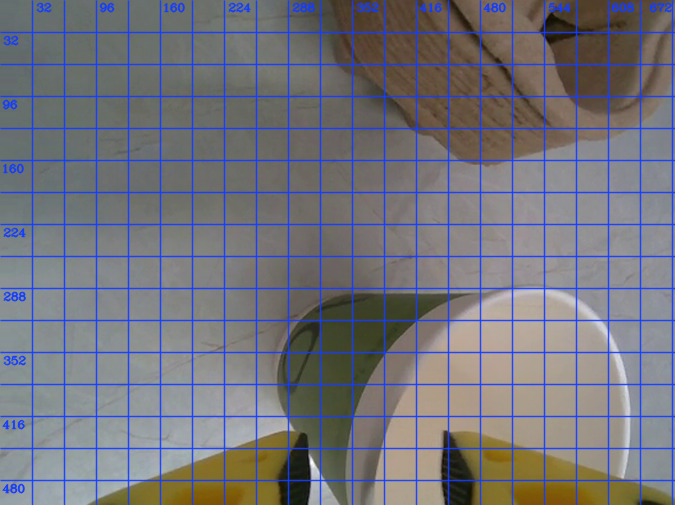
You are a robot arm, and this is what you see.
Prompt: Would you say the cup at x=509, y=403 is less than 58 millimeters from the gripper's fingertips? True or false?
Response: false

